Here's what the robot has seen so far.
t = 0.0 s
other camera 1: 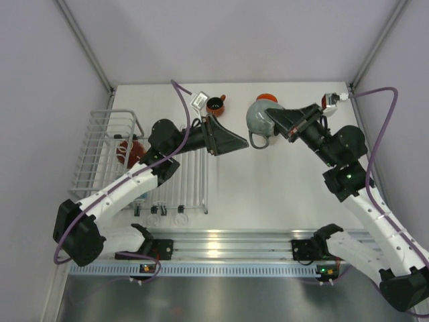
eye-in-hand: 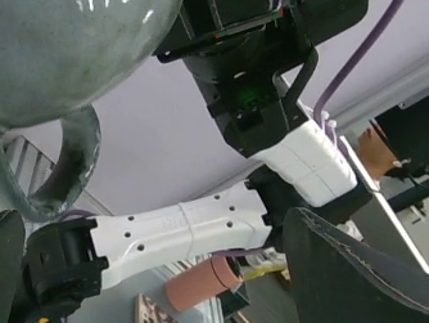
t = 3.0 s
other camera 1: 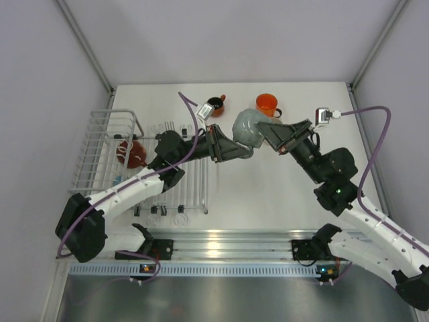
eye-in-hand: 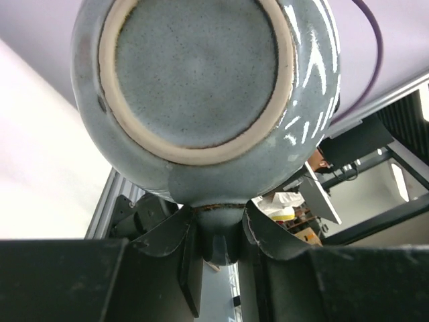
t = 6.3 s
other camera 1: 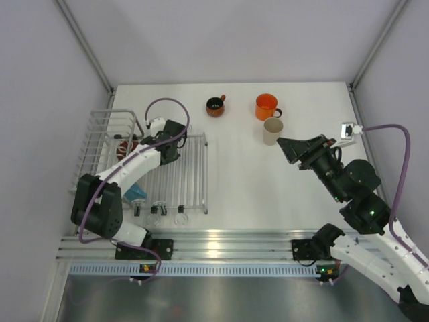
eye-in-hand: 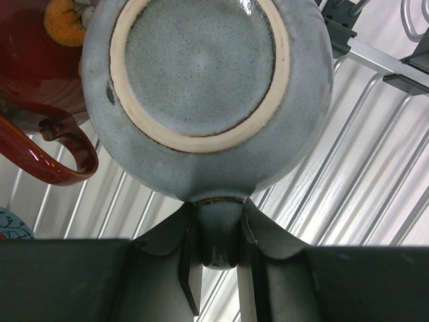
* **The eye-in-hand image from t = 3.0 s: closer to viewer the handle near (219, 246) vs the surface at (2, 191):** The handle near (219, 246)
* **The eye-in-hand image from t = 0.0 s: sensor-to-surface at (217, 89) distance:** 34.7 cm
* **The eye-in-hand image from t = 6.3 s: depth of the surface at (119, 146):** 8.8 cm
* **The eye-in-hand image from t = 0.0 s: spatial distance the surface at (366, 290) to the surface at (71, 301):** 44.9 cm
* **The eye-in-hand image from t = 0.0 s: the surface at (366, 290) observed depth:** 9.3 cm
